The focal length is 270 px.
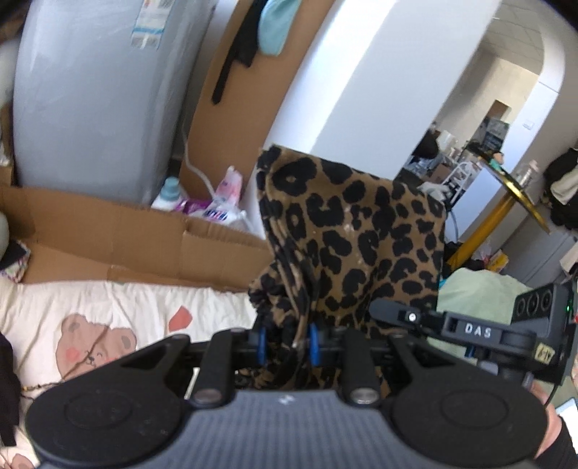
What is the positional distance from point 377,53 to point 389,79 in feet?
0.202

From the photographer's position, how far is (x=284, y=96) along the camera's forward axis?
730 millimetres

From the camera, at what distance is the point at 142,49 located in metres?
0.392

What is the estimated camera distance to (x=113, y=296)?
57.6cm

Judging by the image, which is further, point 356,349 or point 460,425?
point 356,349

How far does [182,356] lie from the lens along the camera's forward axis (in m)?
0.083

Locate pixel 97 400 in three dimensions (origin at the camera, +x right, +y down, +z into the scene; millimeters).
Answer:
(-49, 40, 47)

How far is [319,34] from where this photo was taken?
1.951 feet

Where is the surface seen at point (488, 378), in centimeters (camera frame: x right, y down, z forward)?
(5.8, 3.8, 5.5)

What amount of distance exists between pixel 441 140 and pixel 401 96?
281.2 centimetres

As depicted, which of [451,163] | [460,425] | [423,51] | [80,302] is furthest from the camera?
[451,163]

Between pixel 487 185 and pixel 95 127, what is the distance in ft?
7.682

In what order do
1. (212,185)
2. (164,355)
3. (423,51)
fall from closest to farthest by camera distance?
(164,355) → (423,51) → (212,185)

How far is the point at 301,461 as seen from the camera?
3.9 centimetres

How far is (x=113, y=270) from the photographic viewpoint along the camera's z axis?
2.128ft

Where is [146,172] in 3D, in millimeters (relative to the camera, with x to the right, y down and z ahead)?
(-364, -190, 604)

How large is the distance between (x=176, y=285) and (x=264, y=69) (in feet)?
2.252

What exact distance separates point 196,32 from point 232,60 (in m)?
0.145

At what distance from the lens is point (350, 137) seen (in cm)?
51.8

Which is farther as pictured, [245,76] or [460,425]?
[245,76]

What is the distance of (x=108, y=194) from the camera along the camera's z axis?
24.28 inches

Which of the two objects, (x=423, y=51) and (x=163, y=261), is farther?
(x=163, y=261)

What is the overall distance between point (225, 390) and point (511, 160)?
1975mm
